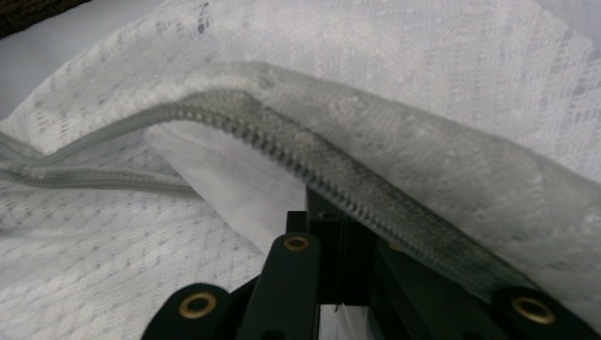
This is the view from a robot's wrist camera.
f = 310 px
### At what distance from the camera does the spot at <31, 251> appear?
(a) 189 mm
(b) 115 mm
(b)

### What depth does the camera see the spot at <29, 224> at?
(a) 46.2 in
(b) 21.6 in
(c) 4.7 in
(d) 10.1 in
(c)

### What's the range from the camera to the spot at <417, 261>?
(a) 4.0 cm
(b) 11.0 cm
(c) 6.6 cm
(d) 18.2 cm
(c)

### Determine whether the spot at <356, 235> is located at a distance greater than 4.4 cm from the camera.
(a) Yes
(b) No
(a)

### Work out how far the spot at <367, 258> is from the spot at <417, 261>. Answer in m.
0.014 m.

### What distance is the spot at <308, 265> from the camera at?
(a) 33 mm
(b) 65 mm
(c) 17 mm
(b)

